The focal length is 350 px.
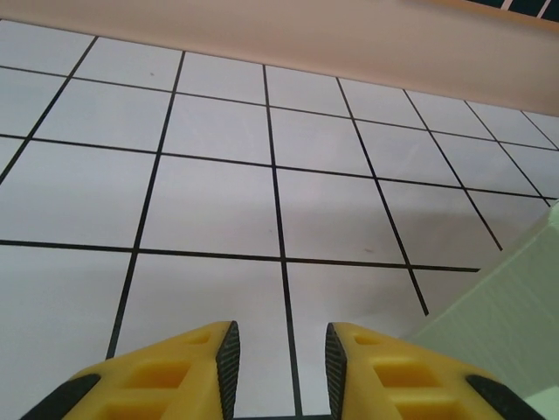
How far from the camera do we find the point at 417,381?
70mm

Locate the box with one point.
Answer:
(502,315)

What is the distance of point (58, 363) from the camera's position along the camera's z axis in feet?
0.56

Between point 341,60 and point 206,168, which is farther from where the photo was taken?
point 341,60

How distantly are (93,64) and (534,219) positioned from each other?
479 mm

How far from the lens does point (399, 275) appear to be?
10.15 inches

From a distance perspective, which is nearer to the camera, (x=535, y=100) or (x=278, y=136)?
(x=278, y=136)

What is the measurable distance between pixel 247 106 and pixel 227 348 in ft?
1.06

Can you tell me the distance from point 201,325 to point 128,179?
130mm

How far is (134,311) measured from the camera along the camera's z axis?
198 millimetres

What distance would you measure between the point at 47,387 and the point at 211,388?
147 millimetres

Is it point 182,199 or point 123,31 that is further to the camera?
point 123,31

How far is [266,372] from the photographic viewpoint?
0.627ft

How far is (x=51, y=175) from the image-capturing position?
25.1 centimetres

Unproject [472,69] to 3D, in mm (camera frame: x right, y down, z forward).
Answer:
(289, -211, 508)

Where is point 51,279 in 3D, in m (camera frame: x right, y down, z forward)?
(-0.132, 0.039, 0.200)

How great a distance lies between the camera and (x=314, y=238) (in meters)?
0.27

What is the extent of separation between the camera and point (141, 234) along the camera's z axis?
9.21 inches
